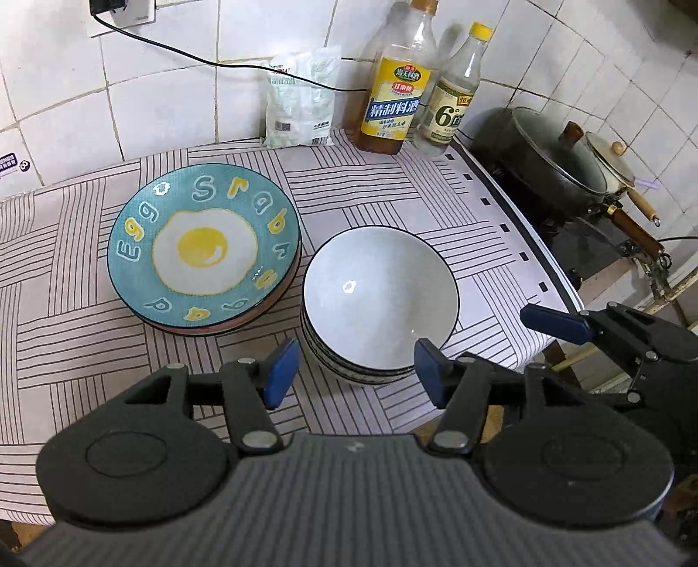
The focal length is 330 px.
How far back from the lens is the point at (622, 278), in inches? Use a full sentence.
Seen from the camera, the point at (622, 278) lies at a depth of 34.3 inches.
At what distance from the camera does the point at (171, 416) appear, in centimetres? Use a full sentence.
The distance from the camera to the point at (171, 416) is 6.1 centimetres.
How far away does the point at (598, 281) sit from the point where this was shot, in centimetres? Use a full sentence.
The range from the camera to the point at (598, 281) is 71.8 centimetres.
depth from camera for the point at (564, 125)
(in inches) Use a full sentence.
The camera is separated from the point at (564, 125) by 30.0 inches.
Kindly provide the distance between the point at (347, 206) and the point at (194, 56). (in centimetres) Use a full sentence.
A straight line from the point at (347, 206) to the point at (194, 56) would be 28.4 centimetres long.
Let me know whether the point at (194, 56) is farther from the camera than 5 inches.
Yes
